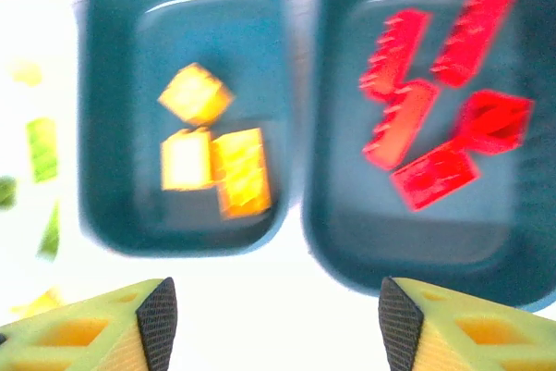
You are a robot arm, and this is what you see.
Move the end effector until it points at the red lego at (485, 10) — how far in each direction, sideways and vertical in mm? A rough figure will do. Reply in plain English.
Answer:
To center the red lego at (485, 10) on the tool axis, the gripper moves 148 millimetres to the right and 56 millimetres up.
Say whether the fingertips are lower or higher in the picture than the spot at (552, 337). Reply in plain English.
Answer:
In the picture, the fingertips appear higher than the spot at (552, 337).
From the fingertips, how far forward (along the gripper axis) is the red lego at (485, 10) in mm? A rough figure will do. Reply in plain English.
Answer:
The forward offset of the red lego at (485, 10) from the gripper's fingertips along the gripper's axis is 207 millimetres.
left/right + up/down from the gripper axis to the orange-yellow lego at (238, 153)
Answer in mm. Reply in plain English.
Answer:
To center the orange-yellow lego at (238, 153) on the tool axis, the gripper moves 29 millimetres to the left and 49 millimetres down.
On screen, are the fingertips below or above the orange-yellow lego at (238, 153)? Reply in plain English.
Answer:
The fingertips appear below the orange-yellow lego at (238, 153) in the image.
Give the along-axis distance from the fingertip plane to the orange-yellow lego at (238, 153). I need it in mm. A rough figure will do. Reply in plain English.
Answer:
Counting only the direction the gripper points, the orange-yellow lego at (238, 153) is ahead of the jaw tips by 193 millimetres.
